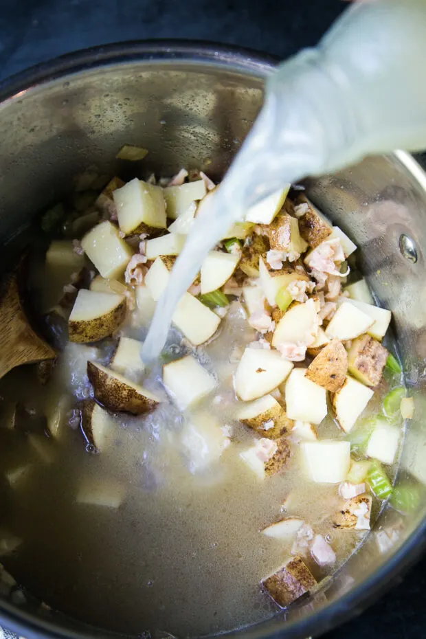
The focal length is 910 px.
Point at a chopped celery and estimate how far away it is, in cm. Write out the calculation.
Location: (363, 434)
Edges: (350, 451), (378, 415)
Span in pixels = sqrt((378 - 350)^2 + (451 - 415)^2) = 46 px
Physical span ≈ 2.0 cm
Distance = focal length * physical span / span in pixels = 910 * 2.0 / 46 = 39.6 cm
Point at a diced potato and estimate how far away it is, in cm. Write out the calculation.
Location: (119, 391)
Edges: (87, 373), (152, 409)
Span in pixels = sqrt((152 - 87)^2 + (409 - 373)^2) = 74 px
Physical span ≈ 3.2 cm
Distance = focal length * physical span / span in pixels = 910 * 3.2 / 74 = 39.4 cm
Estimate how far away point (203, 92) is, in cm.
37.7
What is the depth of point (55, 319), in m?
0.413
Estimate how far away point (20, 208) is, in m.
0.413
